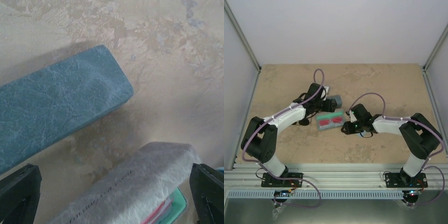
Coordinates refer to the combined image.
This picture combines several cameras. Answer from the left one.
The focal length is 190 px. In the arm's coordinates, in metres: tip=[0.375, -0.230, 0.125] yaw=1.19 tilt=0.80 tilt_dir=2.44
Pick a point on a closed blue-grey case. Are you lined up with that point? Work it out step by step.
Closed blue-grey case: pixel (39, 112)
Where the gripper would land, going straight down: (82, 171)
Offset right in the picture ≈ -0.046 m
Offset up in the picture ≈ 0.050 m
Picture right, in the arm's axes = (cos(yaw), sin(yaw)) = (cos(1.19), sin(1.19)) = (0.372, 0.928)
Picture up, in the arm's axes = (-sin(yaw), cos(yaw)) = (-0.928, 0.372)
Move = offset right × picture right + offset up × picture up = -0.046 × (0.372, 0.928) + 0.050 × (-0.928, 0.372) = (-0.064, -0.024) m
New position = tip + move = (0.375, -0.230) + (-0.064, -0.024) = (0.311, -0.254) m
Distance to move = √((-0.064)² + (-0.024)²) = 0.068 m
Lined up (within 0.02 m)? 0.068 ≥ 0.02, so no
